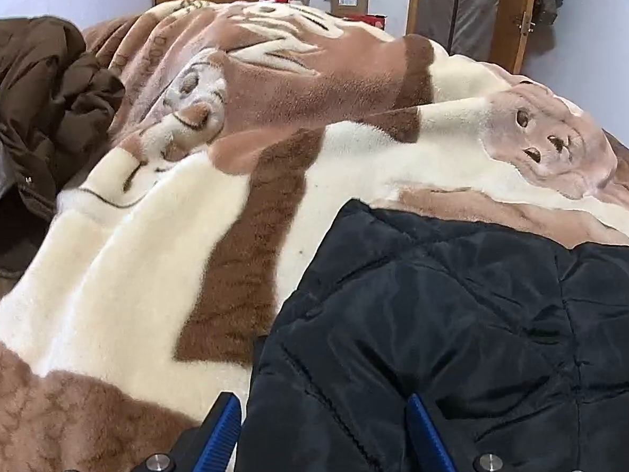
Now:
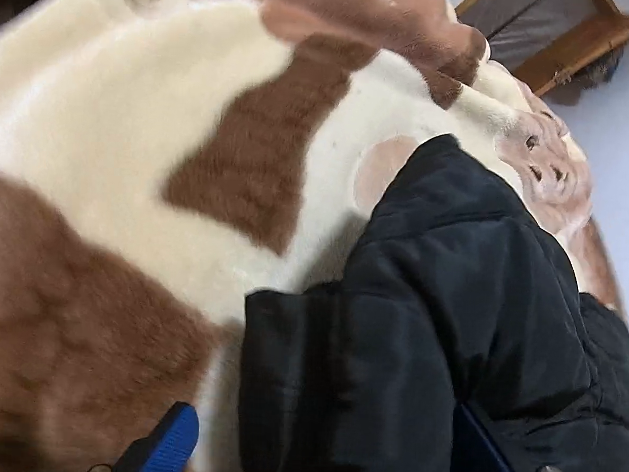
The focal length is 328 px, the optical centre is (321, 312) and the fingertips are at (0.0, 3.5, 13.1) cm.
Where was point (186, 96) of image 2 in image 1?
[175, 270]
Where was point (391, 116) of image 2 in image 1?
[354, 189]
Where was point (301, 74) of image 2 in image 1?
[259, 200]
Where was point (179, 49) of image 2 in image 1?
[157, 231]
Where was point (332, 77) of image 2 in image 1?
[287, 186]
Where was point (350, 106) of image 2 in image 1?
[310, 206]
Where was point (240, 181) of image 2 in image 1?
[226, 324]
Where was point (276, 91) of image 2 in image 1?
[242, 228]
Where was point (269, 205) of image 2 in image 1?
[250, 334]
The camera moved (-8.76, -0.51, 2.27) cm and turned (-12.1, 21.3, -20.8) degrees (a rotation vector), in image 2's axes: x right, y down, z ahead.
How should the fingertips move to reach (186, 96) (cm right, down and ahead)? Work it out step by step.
Match in image 1: (175, 270)
Lens distortion: too large to triangulate
Depth by eye ≈ 14.9 cm
Right of the camera ≈ -7.9 cm
Down from the camera ≈ -12.6 cm
Offset = (right, down, depth) - fingertips = (-7.9, -12.6, 14.9) - (0.0, 3.5, 13.1) = (-7.9, -16.1, 1.8) cm
Between the fingers? no
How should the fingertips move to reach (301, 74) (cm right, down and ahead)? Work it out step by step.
Match in image 1: (259, 200)
Lens distortion: noticeable, but triangulation still works here
Corrected for the turn = (259, 200) rotated by (12.1, -21.3, 20.8) degrees = (176, 48)
Parallax in x = 176 - 301 = -125 px
Pixels from centre = 176 - 321 = -145 px
Depth = (focal length × move right - pixels from centre × move ahead) / parallax = (328 × (-8.76) - (-145) × 2.27) / (-125) = (-2873.28 - (-329.15)) / (-125) = -2544.13 / (-125) = 20.4 cm
Right of the camera ≈ -1.6 cm
Down from the camera ≈ -18.4 cm
Offset = (right, down, depth) - fingertips = (-1.6, -18.4, 20.4) - (0.0, 3.5, 13.1) = (-1.6, -21.9, 7.3) cm
Between the fingers? no
